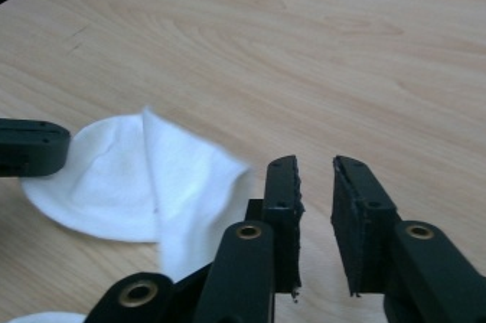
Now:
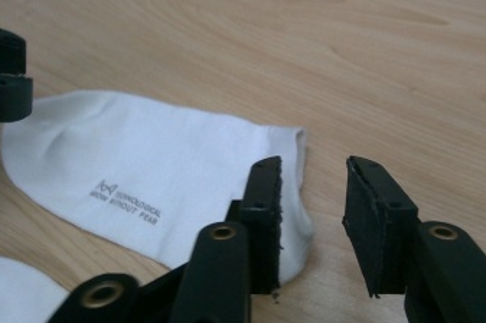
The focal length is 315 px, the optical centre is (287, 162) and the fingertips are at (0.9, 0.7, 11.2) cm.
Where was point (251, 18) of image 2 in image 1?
[307, 50]
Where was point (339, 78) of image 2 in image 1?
[412, 115]
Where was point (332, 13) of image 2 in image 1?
[391, 46]
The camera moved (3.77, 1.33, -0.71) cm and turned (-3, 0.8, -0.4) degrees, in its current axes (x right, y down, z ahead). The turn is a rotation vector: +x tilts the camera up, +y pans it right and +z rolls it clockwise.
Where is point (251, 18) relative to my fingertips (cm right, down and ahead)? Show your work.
In image 1: (307, 50)
Lens distortion: small
With the camera's turn undone = (307, 50) rotated by (3, -0.8, 0.4) degrees = (304, 31)
Disparity in x = 304 - 251 = 53 px
Pixels from centre = 304 - 287 = 17 px
Depth = (focal length * move right - pixels from centre * move ahead) / disparity = (315 * 3.77 - 17 * (-0.71)) / 53 = (1187.55 - (-12.07)) / 53 = 1199.62 / 53 = 22.6 cm
Right of the camera ≈ -2.6 cm
Down from the camera ≈ -10.5 cm
From the fingertips = (right, down, depth) - fingertips = (-2.6, -10.5, 22.6) - (0.9, 0.7, 11.2) = (-3.5, -11.2, 11.4) cm
Would closing now pinch that exact spot? no
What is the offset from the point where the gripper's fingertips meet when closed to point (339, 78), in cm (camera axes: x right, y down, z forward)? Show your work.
In image 1: (412, 115)
Lens distortion: small
With the camera's turn undone = (412, 115) rotated by (3, -0.8, 0.4) degrees = (408, 99)
Disparity in x = 408 - 339 = 69 px
Pixels from centre = 408 - 287 = 121 px
Depth = (focal length * move right - pixels from centre * move ahead) / disparity = (315 * 3.77 - 121 * (-0.71)) / 69 = (1187.55 - (-85.91)) / 69 = 1273.46 / 69 = 18.5 cm
Right of the camera = (x - centre x) * depth / focal length = (339 - 287) * 18.5 / 315 = 3.1 cm
Down from the camera = (y - centre y) * depth / focal length = (78 - 162) * 18.5 / 315 = -4.9 cm
From the fingertips = (right, down, depth) - fingertips = (3.1, -4.9, 18.5) - (0.9, 0.7, 11.2) = (2.2, -5.6, 7.3) cm
Would closing now pinch that exact spot? no
